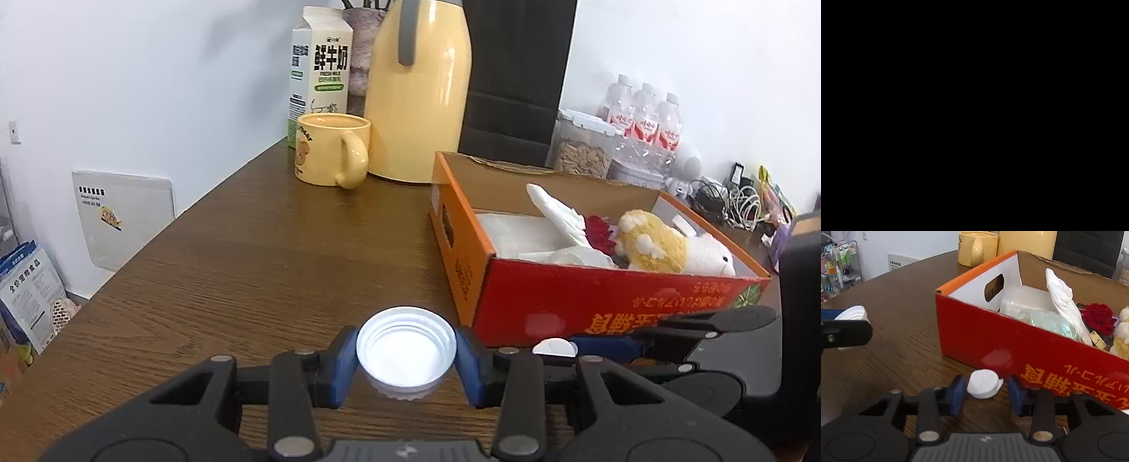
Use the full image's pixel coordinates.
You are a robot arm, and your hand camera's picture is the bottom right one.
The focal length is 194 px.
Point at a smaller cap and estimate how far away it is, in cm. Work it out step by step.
Location: (984, 383)
Endpoints: (980, 399), (990, 369)
Apparent span = sqrt((990 - 980)**2 + (399 - 369)**2) = 32 px
Actual span ~ 2.8 cm
Distance from the camera = focal length * actual span / apparent span = 194 * 2.8 / 32 = 17.0 cm
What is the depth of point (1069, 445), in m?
0.05
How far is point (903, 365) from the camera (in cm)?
18.4
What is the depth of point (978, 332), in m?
0.16
